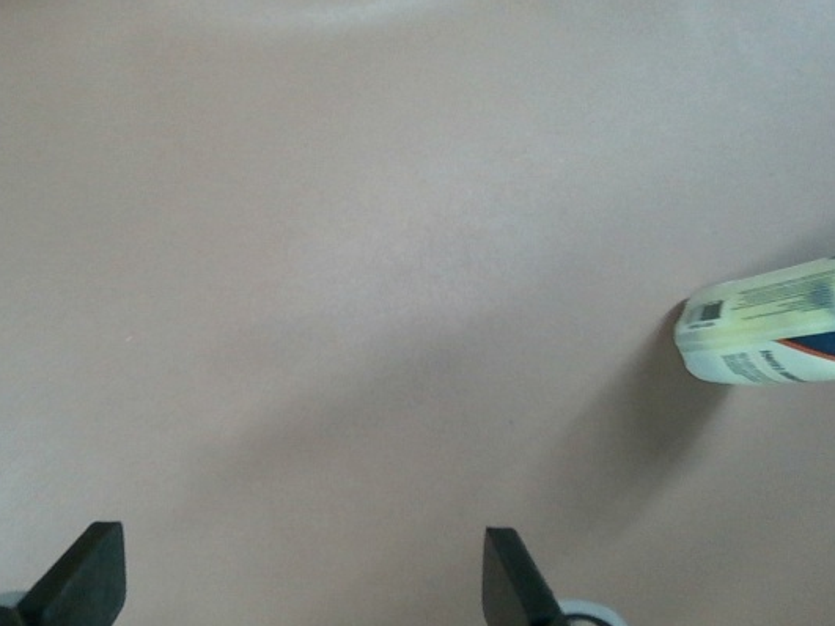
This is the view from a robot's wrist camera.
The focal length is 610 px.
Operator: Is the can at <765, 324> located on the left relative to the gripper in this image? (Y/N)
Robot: N
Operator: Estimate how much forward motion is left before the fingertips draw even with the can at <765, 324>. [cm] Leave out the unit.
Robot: 22.3
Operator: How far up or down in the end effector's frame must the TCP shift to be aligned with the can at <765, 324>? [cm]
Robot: 4.7 up
